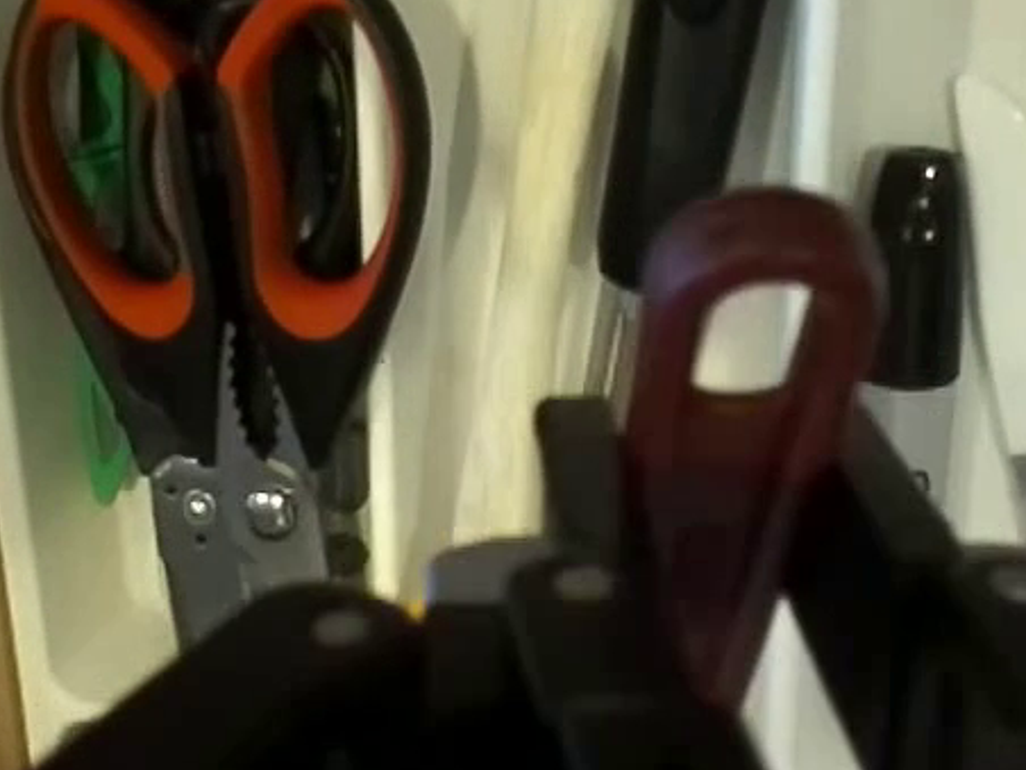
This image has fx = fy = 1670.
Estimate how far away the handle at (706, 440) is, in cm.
15.7
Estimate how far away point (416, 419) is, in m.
0.378
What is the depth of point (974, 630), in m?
0.121
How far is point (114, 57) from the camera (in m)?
0.364
